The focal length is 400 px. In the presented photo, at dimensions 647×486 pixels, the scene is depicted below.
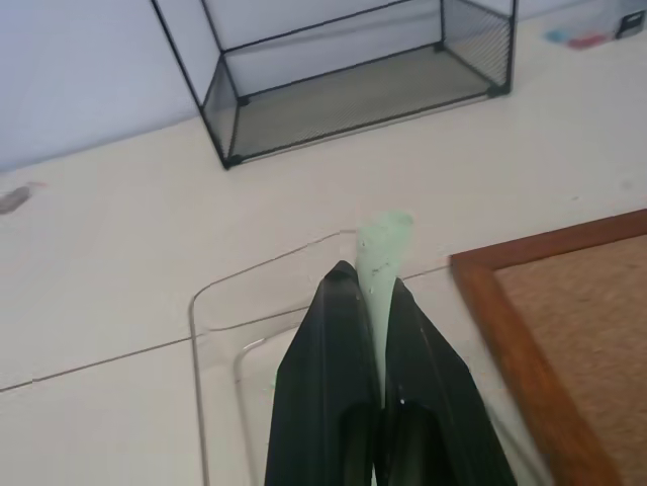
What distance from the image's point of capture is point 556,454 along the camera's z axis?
151 mm

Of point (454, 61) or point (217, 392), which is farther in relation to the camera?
point (454, 61)

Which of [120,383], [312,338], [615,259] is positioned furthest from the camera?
[120,383]

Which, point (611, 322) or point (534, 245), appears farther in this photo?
point (534, 245)

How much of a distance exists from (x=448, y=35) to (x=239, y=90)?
0.280 m

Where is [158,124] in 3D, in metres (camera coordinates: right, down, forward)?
(-0.228, -0.166, 0.532)

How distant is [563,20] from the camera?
0.490m

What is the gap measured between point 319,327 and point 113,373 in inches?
9.21

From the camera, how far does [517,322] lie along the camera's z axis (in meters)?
0.196

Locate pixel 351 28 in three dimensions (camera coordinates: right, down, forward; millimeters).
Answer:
(32, -278, 501)

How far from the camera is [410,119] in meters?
0.397

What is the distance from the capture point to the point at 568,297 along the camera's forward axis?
0.201 metres

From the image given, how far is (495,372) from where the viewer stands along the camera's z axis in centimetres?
18.7

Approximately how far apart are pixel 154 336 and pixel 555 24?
56.9cm

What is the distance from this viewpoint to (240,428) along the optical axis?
0.648 ft

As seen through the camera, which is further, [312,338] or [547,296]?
[547,296]

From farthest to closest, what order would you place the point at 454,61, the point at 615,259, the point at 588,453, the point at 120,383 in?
the point at 454,61
the point at 120,383
the point at 615,259
the point at 588,453

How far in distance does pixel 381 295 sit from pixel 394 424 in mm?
24

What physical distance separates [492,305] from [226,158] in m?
0.305

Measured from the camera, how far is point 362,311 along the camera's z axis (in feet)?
0.240

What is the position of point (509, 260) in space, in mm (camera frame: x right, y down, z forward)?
(105, 9, 226)

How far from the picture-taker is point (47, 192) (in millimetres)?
495

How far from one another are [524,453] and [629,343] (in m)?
0.071
